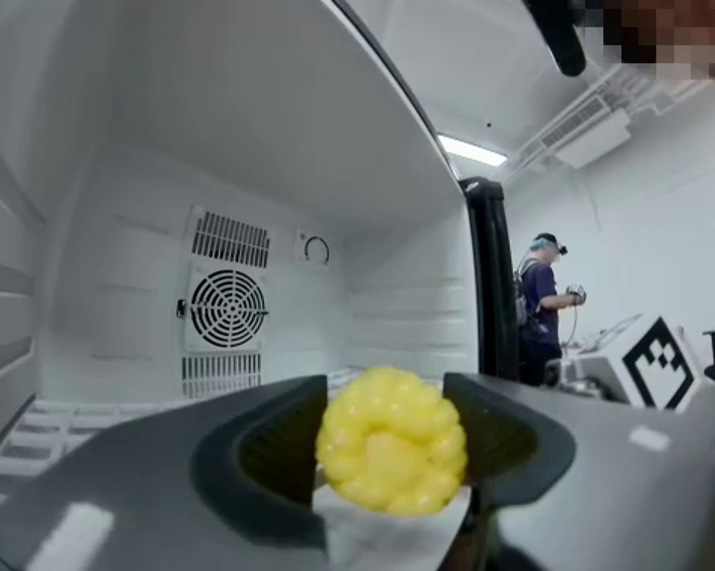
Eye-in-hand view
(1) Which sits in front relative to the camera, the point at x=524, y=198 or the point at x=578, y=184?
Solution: The point at x=578, y=184 is closest.
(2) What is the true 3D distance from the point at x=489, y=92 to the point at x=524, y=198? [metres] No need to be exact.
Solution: About 2.0 m.
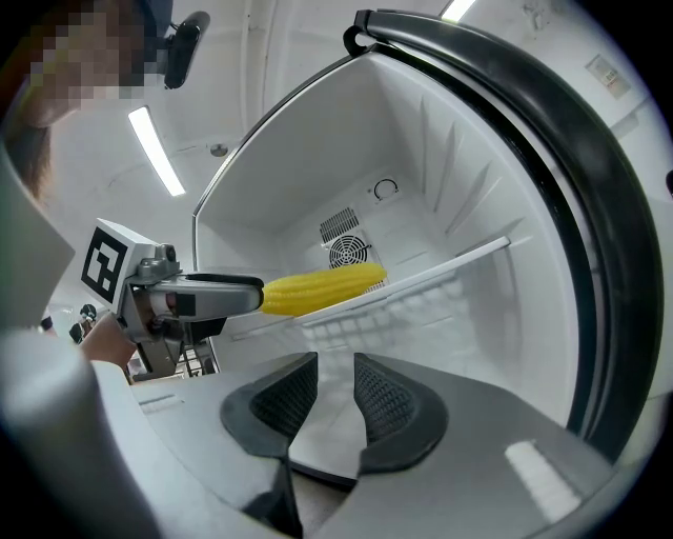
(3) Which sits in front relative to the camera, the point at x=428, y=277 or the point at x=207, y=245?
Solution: The point at x=428, y=277 is closest.
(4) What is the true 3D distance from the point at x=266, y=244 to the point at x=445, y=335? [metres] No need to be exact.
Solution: About 0.4 m.
